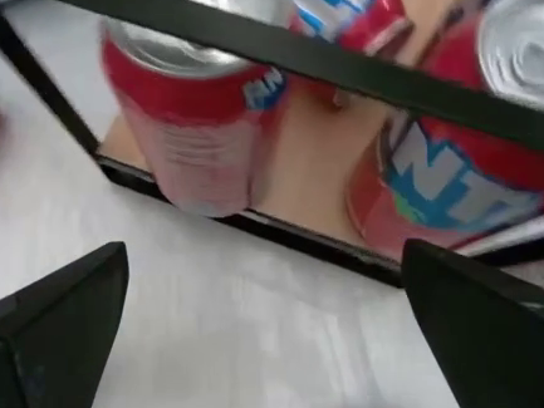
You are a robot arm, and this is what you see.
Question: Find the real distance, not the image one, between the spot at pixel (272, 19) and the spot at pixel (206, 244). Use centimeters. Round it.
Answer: approximately 17 centimeters

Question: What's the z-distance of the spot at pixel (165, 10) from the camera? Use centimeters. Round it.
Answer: approximately 9 centimeters

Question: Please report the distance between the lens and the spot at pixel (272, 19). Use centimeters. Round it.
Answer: approximately 12 centimeters

